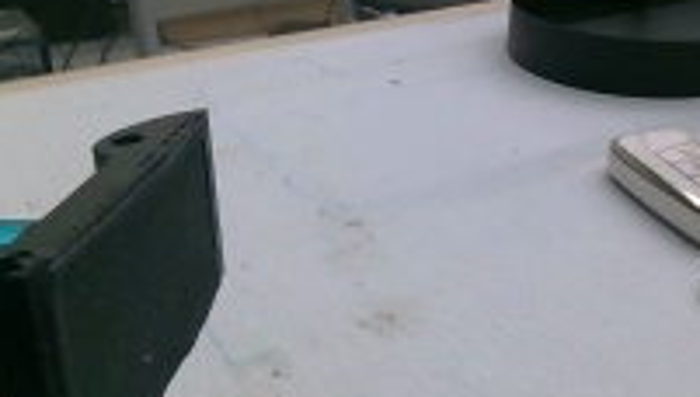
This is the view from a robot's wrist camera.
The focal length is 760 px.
Operator: Depth reading at the fob at (684, 179) in cm? Digits only.
Robot: 24.9
Operator: what is distance of the surface at (50, 175) to the camera
[cm] Digits only.
Robot: 31.6
Operator: From this vantage point, how far off is the surface at (510, 287) in cm? Digits only.
Robot: 23.0
Operator: For this image, determine the depth of the surface at (666, 231). [cm] Digits only.
Robot: 25.0
Operator: Please estimate how far the fob at (684, 179) lies from the surface at (50, 175). [cm] Digits only.
Robot: 24.1
Operator: distance the surface at (280, 287) and the surface at (555, 283)
[cm] Digits only.
Robot: 8.4
Operator: What's the z-distance of the surface at (555, 283) from the camera in cm? Digits only.
Robot: 22.9
Operator: Tell me the distance from the camera to the surface at (534, 252). [cm] Digits only.
Robot: 24.5
